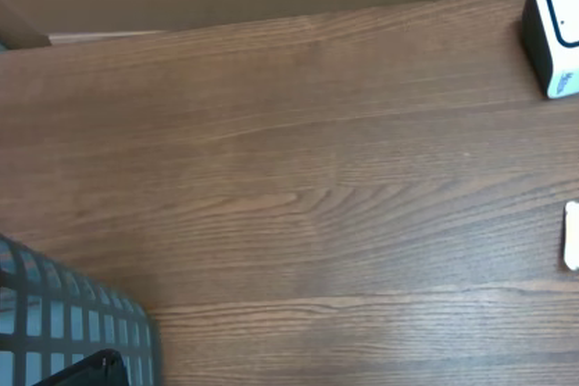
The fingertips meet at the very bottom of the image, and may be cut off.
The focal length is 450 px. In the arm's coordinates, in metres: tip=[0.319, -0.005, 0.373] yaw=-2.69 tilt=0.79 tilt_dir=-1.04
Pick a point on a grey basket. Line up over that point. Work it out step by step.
Grey basket: pixel (14, 317)
Where the gripper would land: (384, 372)
Offset right in the picture ≈ -0.219 m
Offset up in the picture ≈ 0.029 m
Picture right, in the arm's axes = (cos(yaw), sin(yaw)) = (cos(-2.69), sin(-2.69)) = (-0.900, -0.436)
Picture up, in the arm's axes = (-sin(yaw), cos(yaw)) = (0.436, -0.900)
Move = offset right * picture right + offset up * picture up = -0.219 * (-0.900, -0.436) + 0.029 * (0.436, -0.900) = (0.210, 0.069) m
Target = tip + move = (0.319, -0.005) + (0.210, 0.069) = (0.529, 0.064) m
Length of the move = sqrt(0.210^2 + 0.069^2) = 0.221 m
Lined up before the move (within 0.02 m)? 0.221 >= 0.02, so no
